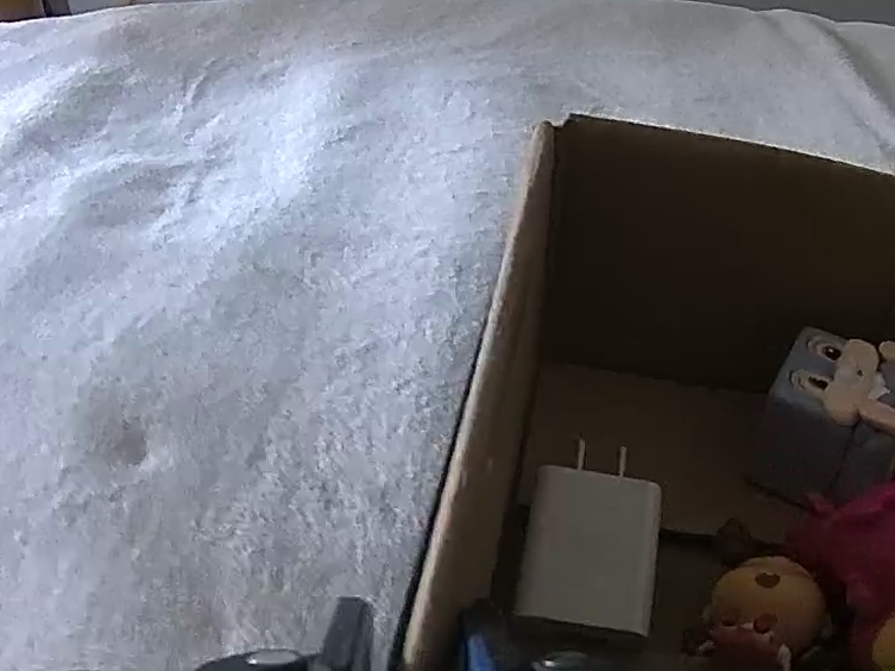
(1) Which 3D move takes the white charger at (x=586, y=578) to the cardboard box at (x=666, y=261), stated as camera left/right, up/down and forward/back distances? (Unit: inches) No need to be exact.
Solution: right 1, then up 3, then forward 2
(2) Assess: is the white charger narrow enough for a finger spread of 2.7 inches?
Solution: Yes.
